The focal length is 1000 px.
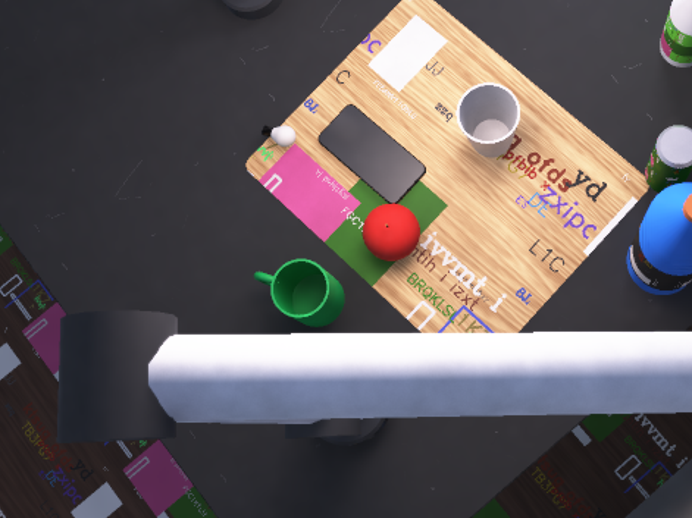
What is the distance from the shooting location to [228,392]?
753mm

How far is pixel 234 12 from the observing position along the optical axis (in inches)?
55.37

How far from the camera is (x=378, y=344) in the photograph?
0.769 meters

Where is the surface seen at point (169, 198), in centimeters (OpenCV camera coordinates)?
(-23.8, -8.2, 139.1)

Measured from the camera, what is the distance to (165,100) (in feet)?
4.654

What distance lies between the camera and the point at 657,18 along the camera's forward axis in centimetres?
131.1

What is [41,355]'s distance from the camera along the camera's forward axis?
2145mm

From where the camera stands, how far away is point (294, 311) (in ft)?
4.343

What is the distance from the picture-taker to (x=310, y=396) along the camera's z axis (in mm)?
757

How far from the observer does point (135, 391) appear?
29.23 inches
